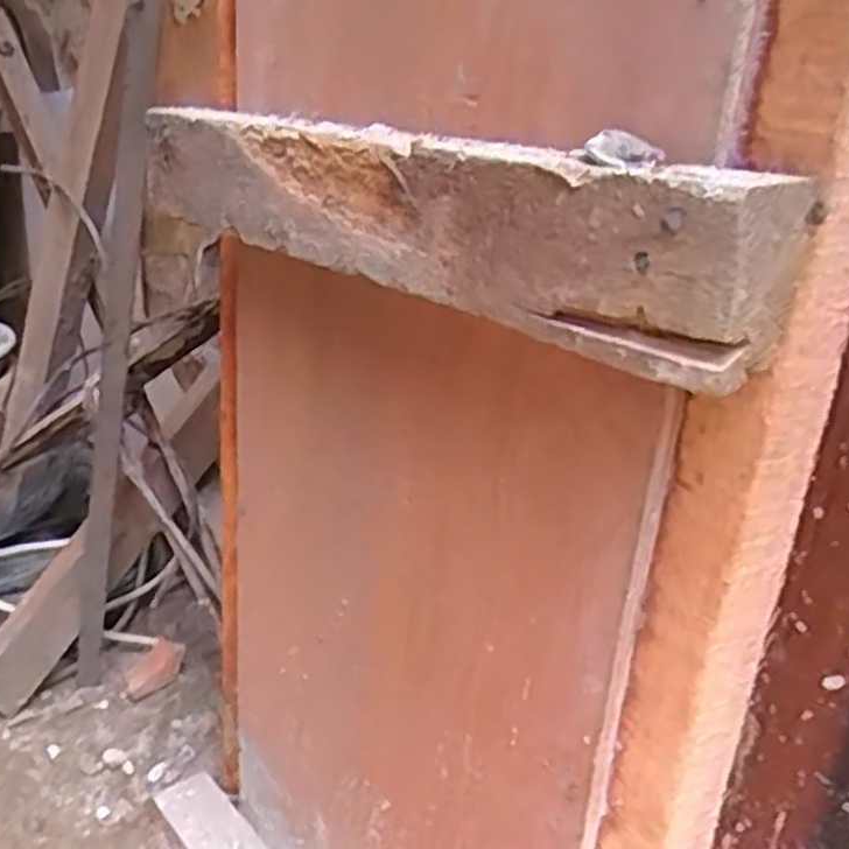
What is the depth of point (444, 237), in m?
0.387
